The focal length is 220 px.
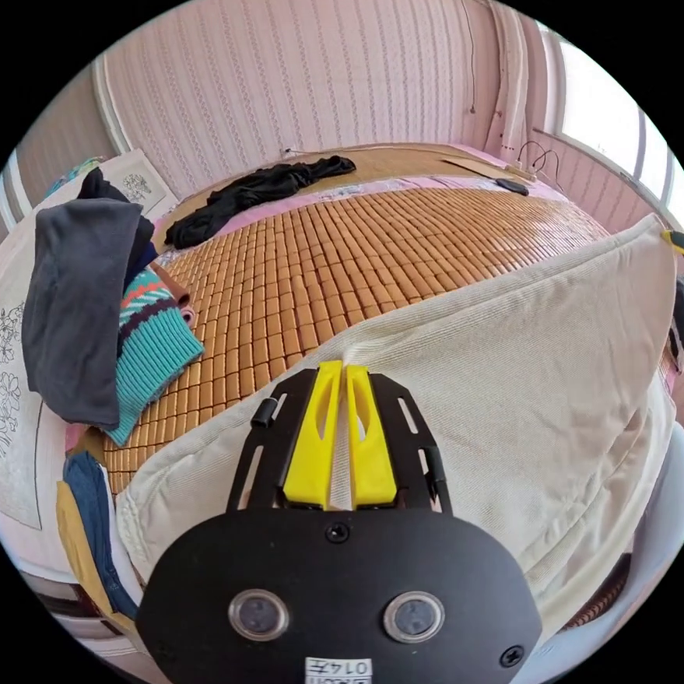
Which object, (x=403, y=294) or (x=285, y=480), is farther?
(x=403, y=294)

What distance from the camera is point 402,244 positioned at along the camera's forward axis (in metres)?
0.431

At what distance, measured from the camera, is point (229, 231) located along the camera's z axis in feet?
1.943

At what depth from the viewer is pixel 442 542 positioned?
0.037m

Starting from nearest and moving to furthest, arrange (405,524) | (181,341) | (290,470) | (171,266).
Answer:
(405,524), (290,470), (181,341), (171,266)

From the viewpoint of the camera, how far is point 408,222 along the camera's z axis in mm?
483

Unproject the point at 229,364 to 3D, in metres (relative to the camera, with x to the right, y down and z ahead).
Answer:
(-0.174, 0.033, 0.312)

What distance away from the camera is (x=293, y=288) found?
1.264 feet

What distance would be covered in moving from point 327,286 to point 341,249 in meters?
0.115

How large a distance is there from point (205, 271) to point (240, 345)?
30.3 centimetres

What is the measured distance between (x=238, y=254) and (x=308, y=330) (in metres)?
0.336

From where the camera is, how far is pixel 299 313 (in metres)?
0.348

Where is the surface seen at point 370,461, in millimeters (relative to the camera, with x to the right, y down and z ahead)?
(10, 41, 68)

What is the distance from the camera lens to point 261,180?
69.3 centimetres

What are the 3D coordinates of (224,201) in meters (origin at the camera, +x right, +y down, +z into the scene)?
(-0.414, -0.504, 0.627)

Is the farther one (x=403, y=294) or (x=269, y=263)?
(x=269, y=263)

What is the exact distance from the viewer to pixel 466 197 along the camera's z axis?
0.584 metres

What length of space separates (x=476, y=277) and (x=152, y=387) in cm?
58.7

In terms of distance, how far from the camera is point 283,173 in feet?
2.316

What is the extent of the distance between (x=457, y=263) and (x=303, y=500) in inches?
18.03

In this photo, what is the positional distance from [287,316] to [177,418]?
24.4cm

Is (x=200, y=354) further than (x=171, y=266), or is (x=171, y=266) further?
(x=171, y=266)

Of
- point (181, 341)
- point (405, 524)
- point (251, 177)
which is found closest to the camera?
point (405, 524)
